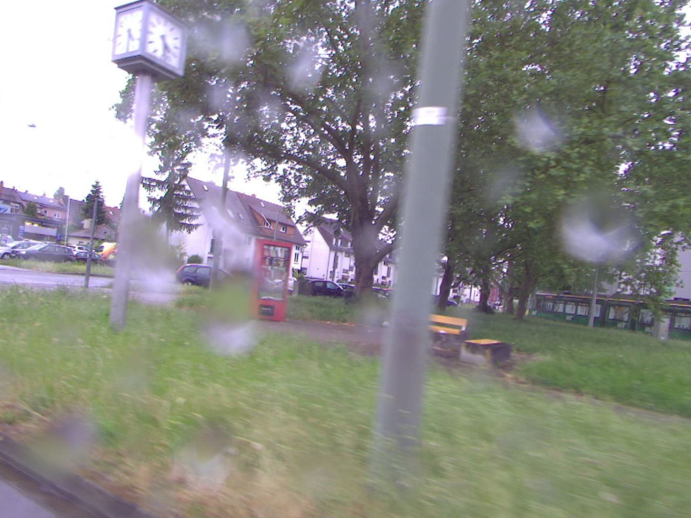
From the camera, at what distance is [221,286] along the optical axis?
85.9 ft

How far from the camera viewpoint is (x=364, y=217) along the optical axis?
22583 millimetres

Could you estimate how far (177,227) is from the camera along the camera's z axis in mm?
54069

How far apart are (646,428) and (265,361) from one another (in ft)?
14.6

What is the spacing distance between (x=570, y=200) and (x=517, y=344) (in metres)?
4.37

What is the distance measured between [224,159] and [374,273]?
8128 mm

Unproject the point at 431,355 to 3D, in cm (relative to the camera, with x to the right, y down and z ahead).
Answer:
(59, 65, 347)

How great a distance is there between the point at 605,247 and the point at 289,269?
33.9ft

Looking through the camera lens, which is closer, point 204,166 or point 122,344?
point 122,344

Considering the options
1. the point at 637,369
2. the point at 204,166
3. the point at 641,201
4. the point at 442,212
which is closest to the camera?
the point at 442,212

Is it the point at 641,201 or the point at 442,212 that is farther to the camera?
the point at 641,201

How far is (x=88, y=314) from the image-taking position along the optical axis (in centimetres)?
829

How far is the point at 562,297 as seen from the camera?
50.6 meters

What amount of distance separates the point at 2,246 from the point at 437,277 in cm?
4569

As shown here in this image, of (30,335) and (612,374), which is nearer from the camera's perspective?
(30,335)

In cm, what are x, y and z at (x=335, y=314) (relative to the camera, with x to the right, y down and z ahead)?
(-35, 177, 1659)

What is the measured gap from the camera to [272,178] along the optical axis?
2392cm

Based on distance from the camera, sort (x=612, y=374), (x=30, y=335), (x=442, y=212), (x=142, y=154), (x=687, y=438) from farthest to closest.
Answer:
(x=612, y=374) → (x=142, y=154) → (x=30, y=335) → (x=687, y=438) → (x=442, y=212)

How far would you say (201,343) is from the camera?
7.21 meters

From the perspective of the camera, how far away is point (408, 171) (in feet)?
11.7

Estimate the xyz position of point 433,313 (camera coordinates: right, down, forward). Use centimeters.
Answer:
(60, 36, 346)

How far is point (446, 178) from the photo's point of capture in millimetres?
3497

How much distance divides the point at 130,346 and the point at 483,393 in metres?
4.19
